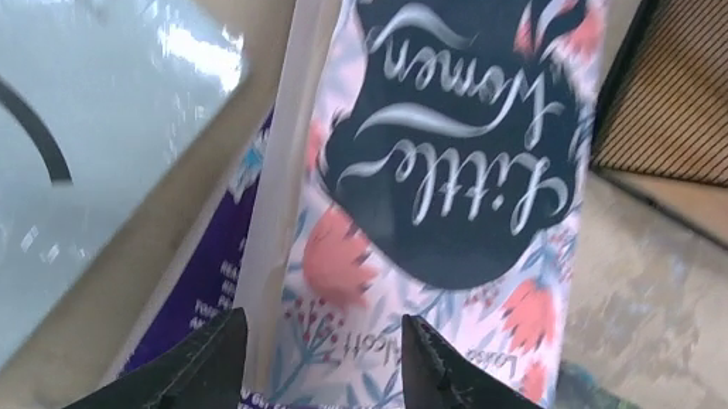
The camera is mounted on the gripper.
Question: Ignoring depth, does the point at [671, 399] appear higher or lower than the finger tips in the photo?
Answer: lower

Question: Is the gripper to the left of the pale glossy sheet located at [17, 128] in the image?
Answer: no

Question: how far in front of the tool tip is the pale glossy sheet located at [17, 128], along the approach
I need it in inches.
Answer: about 2.0 inches

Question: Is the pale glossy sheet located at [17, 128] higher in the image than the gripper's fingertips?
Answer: yes

